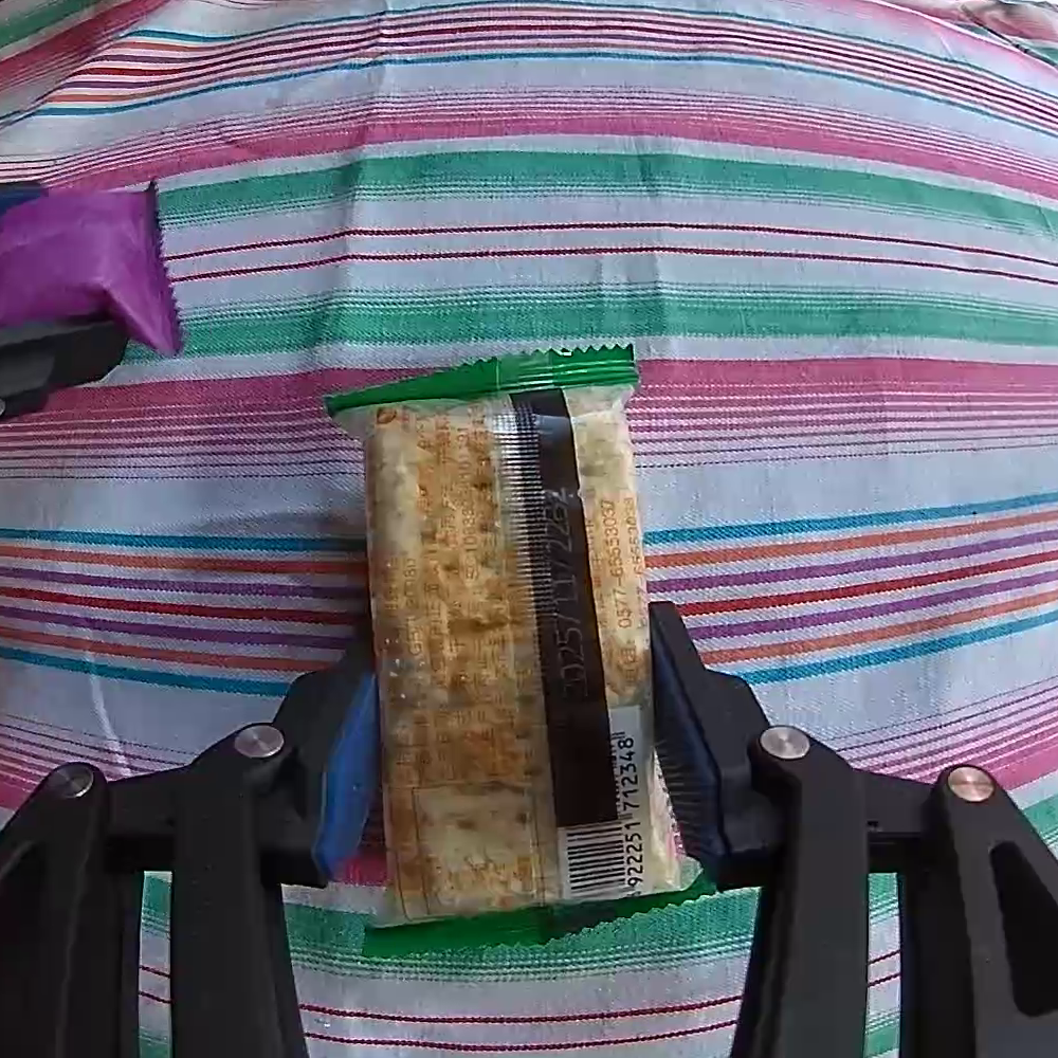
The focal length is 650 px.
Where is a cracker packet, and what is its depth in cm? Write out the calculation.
Position in the image: (505, 534)
Edge pixels: (375, 648), (646, 618)
Apparent span = √((646 - 375)² + (648 - 618)²) = 273 px
Physical span ≈ 4.4 cm
Depth = focal length · physical span / apparent span = 650 · 4.4 / 273 = 10.5 cm
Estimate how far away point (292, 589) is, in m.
0.13
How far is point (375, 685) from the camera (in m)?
0.10
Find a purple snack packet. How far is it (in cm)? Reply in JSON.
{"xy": [57, 257], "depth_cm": 11.8}
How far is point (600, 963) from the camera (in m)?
0.10
